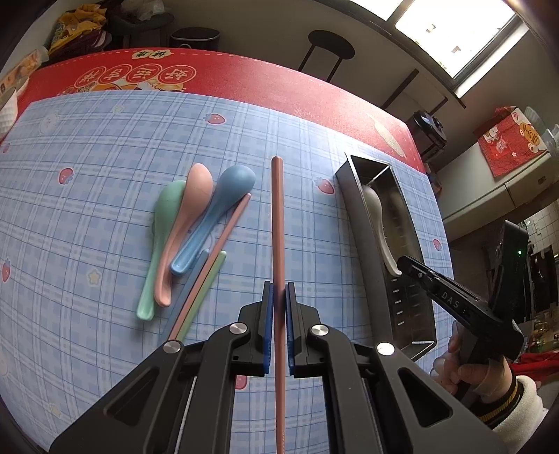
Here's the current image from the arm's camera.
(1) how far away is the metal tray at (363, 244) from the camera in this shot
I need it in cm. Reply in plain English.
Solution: 24.4 centimetres from the camera.
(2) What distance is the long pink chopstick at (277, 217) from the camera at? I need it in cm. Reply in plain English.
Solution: About 12.8 centimetres from the camera.
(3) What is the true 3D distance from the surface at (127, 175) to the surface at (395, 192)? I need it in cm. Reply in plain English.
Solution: approx 35.6 centimetres
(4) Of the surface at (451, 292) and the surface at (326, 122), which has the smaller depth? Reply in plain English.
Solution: The surface at (451, 292) is nearer.
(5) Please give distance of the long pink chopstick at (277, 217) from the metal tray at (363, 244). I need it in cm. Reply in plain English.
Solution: I get 15.8 centimetres.
